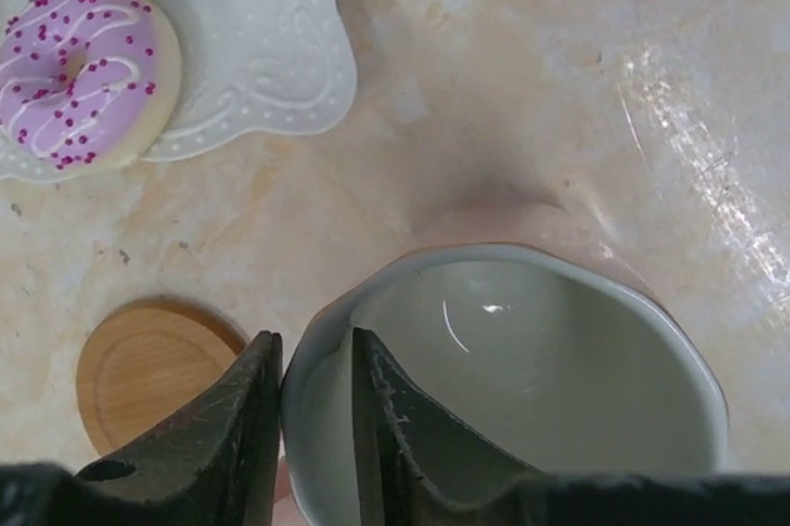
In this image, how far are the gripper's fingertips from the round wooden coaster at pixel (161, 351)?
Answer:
approx. 138 mm
